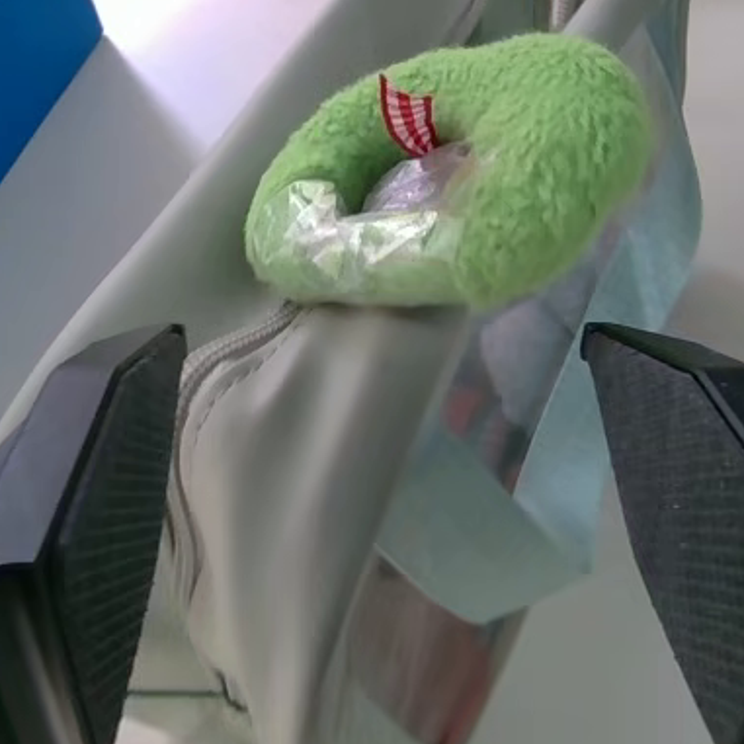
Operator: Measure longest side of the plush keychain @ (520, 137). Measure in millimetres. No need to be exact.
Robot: 66 mm
